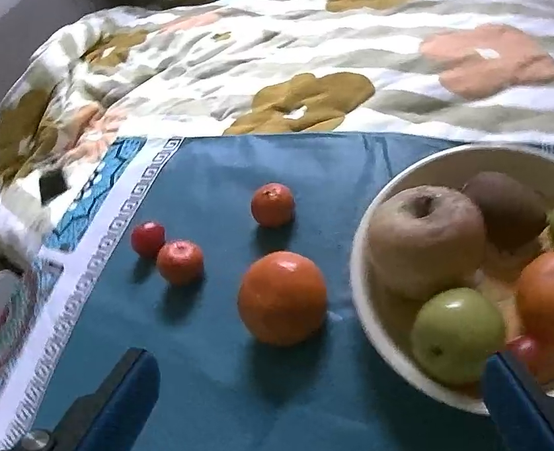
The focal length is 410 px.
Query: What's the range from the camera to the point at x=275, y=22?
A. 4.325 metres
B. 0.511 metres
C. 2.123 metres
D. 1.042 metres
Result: D.
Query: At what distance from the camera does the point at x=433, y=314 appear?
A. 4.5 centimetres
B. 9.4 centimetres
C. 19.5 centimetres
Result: C.
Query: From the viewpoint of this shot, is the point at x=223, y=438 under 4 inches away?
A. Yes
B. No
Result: B.
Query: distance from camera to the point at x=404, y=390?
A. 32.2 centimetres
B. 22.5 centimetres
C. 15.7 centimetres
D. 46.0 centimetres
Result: B.
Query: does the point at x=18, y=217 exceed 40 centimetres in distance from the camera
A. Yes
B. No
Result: A.
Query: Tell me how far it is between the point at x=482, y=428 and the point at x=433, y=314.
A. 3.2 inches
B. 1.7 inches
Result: A.
